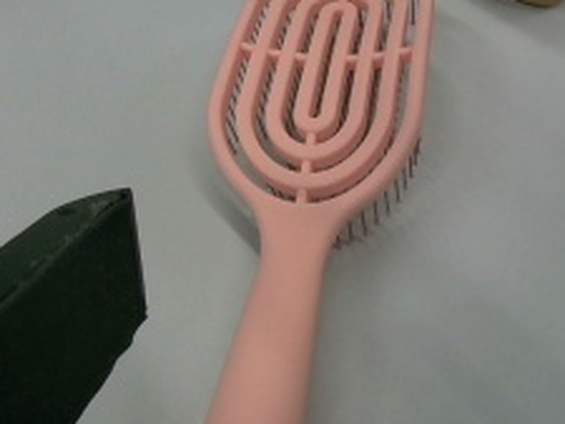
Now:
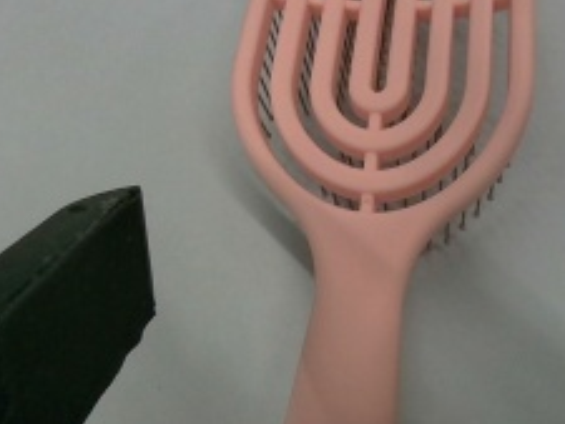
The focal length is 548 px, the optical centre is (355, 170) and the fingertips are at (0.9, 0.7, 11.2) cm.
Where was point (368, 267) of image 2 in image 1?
[298, 246]
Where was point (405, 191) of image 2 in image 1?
[331, 188]
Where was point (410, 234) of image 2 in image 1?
[332, 218]
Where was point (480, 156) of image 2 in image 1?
[384, 162]
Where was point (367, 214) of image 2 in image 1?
[301, 204]
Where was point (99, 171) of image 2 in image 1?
[97, 181]
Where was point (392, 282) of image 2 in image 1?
[316, 252]
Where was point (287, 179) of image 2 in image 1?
[247, 182]
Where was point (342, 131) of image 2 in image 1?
[286, 145]
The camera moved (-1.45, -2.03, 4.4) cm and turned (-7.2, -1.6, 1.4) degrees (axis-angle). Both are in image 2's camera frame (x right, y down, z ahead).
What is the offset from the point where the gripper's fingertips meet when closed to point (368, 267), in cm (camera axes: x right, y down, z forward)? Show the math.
In image 1: (298, 246)
Lens distortion: small
Without the rotation = (298, 246) rotated by (7.2, 1.6, -1.4) degrees = (315, 178)
Shift in y = 178 − 267 = -89 px
Pixels from centre = 178 − 170 = 8 px
Depth = (focal length × move down − pixels from centre × move ahead) / shift = (548 × (-2.03) − 8 × 4.4) / (-89) = (-1112.44 − 35.2) / (-89) = -1147.64 / (-89) = 12.9 cm
Right of the camera = (x − centre x) × depth / focal length = (368 − 355) × 12.9 / 548 = 0.3 cm
Down from the camera = (y − centre y) × depth / focal length = (267 − 170) × 12.9 / 548 = 2.3 cm
Offset = (right, down, depth) − fingertips = (0.3, 2.3, 12.9) − (0.9, 0.7, 11.2) = (-0.6, 1.6, 1.7) cm
Between the fingers? no
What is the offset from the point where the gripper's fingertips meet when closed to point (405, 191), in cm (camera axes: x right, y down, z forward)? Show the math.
In image 1: (331, 188)
Lens distortion: small
Without the rotation = (331, 188) rotated by (7.2, 1.6, -1.4) degrees = (346, 119)
Shift in y = 119 − 191 = -72 px
Pixels from centre = 119 − 170 = -51 px
Depth = (focal length × move down − pixels from centre × move ahead) / shift = (548 × (-2.03) − (-51) × 4.4) / (-72) = (-1112.44 − (-224.4)) / (-72) = -888.04 / (-72) = 12.3 cm
Right of the camera = (x − centre x) × depth / focal length = (405 − 355) × 12.3 / 548 = 1.1 cm
Down from the camera = (y − centre y) × depth / focal length = (191 − 170) × 12.3 / 548 = 0.5 cm
Offset = (right, down, depth) − fingertips = (1.1, 0.5, 12.3) − (0.9, 0.7, 11.2) = (0.2, -0.2, 1.1) cm
Between the fingers? maybe
